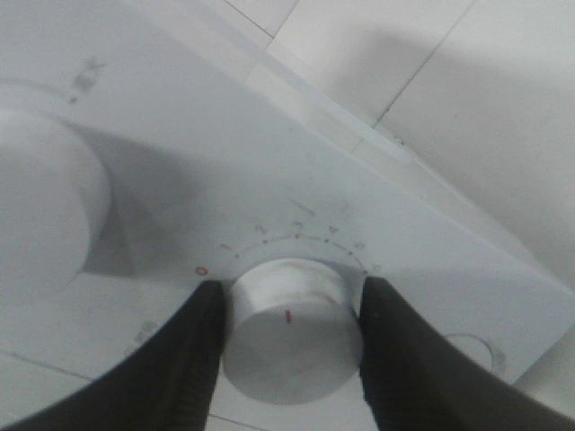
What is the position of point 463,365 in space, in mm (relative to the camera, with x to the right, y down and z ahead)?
(31, 30, 80)

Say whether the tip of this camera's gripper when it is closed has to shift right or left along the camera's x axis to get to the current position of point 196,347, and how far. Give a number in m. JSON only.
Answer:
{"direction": "left", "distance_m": 0.018}

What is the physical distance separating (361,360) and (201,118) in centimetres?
7.0

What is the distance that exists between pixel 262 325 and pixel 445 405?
1.81 inches

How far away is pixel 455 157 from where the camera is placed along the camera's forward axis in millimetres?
282

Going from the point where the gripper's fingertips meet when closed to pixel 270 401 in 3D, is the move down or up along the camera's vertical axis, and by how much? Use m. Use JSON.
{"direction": "down", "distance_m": 0.020}

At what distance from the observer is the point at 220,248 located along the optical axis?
0.364 ft

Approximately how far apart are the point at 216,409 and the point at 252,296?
0.170 ft

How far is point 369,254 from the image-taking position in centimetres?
11.8

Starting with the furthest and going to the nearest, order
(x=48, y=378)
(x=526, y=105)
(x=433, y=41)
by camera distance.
(x=433, y=41) → (x=526, y=105) → (x=48, y=378)

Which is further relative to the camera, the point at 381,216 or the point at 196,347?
the point at 381,216

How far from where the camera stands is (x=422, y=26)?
0.42 m

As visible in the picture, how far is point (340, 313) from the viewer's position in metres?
0.10

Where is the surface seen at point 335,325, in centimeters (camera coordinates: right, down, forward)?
(1.1, 3.0, 10.5)

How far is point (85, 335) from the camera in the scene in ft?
0.40

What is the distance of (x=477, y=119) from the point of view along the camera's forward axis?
28.3 cm

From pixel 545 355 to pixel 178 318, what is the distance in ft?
0.49

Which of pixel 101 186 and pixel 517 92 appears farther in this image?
pixel 517 92

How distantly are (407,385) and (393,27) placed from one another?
45.6 cm

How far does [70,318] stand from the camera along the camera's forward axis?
0.12 metres

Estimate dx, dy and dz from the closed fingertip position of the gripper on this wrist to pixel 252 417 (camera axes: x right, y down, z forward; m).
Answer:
(-0.011, 0.036, 0.019)

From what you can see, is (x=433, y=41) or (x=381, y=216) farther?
(x=433, y=41)

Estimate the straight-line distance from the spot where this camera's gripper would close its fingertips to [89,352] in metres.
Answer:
0.06

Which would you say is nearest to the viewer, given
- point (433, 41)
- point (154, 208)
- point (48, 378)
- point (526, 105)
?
point (154, 208)

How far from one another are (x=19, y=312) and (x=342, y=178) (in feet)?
0.29

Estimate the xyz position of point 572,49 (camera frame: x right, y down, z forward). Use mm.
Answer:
(156, -81, 248)

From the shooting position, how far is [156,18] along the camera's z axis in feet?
0.29
